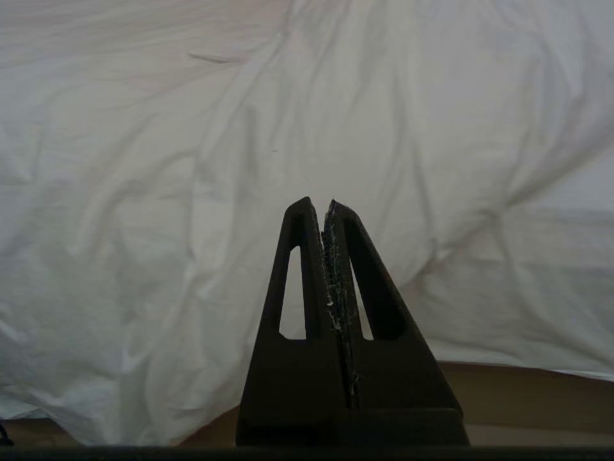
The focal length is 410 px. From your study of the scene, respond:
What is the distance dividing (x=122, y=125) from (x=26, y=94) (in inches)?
5.26

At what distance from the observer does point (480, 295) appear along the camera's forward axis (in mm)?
474

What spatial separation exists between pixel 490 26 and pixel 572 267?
0.270 m

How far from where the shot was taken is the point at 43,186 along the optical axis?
0.427 metres

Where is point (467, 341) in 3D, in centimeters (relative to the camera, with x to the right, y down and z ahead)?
(20.0, 13.8, 51.7)

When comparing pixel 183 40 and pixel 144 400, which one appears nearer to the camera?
pixel 144 400

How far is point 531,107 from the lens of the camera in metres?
0.398

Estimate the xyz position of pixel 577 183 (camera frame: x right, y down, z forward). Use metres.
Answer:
(0.282, -0.049, 0.437)

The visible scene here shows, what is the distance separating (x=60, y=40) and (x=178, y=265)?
0.526 metres

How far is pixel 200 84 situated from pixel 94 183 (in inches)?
6.99

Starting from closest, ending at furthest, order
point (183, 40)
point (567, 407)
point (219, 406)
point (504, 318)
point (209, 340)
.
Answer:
1. point (209, 340)
2. point (219, 406)
3. point (504, 318)
4. point (567, 407)
5. point (183, 40)

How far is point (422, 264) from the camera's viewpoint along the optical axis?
0.399 meters

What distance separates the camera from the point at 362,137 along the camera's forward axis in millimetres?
389

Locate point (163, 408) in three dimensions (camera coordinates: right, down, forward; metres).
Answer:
(-0.151, 0.187, 0.424)

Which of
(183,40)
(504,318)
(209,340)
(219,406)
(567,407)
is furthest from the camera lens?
(183,40)

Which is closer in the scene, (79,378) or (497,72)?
(497,72)

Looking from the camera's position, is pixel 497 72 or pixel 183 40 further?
pixel 183 40

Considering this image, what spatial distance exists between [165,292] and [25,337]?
0.169 m

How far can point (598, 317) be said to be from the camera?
18.65 inches

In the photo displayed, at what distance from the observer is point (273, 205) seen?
38.4 cm

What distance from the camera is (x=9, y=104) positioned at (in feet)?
1.513

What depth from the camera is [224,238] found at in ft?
1.294

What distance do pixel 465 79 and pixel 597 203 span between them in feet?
0.621
